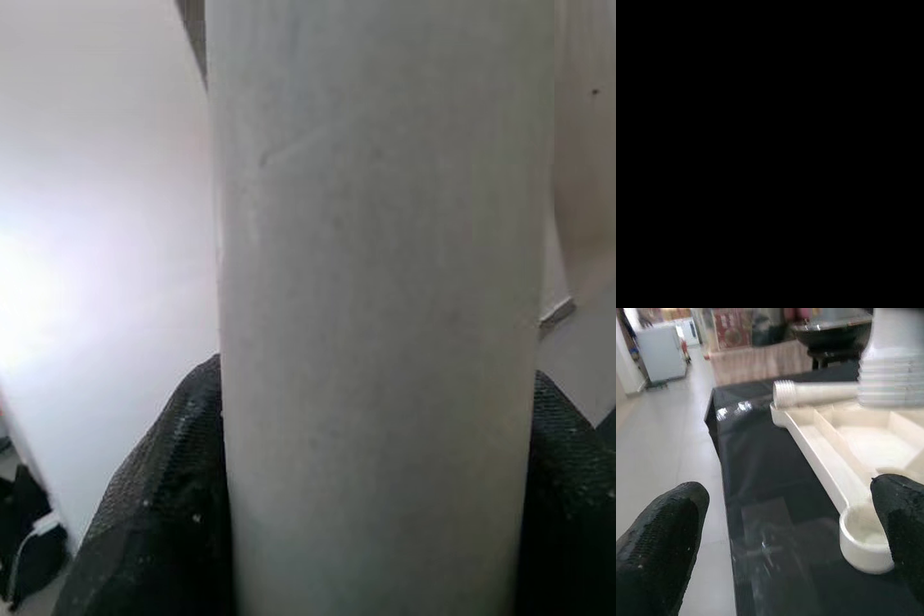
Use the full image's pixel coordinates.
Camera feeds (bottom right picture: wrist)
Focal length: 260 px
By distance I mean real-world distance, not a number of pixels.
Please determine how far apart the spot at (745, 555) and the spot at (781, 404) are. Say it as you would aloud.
twenty-eight centimetres
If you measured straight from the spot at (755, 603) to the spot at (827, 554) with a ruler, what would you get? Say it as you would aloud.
eight centimetres
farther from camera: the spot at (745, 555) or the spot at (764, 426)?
the spot at (764, 426)
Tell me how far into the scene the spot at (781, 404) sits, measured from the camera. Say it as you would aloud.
forty-seven centimetres
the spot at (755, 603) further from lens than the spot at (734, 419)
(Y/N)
N
